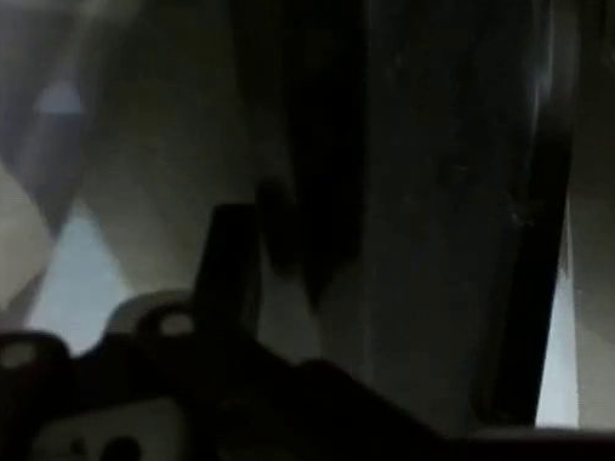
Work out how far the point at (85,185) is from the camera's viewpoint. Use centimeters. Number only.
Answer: 15.7
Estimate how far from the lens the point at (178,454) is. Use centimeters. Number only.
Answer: 12.0
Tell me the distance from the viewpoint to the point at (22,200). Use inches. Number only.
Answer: 5.5
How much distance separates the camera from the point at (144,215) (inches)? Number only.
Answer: 6.7
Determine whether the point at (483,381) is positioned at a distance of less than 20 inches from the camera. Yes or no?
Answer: Yes.
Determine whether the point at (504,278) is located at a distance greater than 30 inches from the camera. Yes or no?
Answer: No.
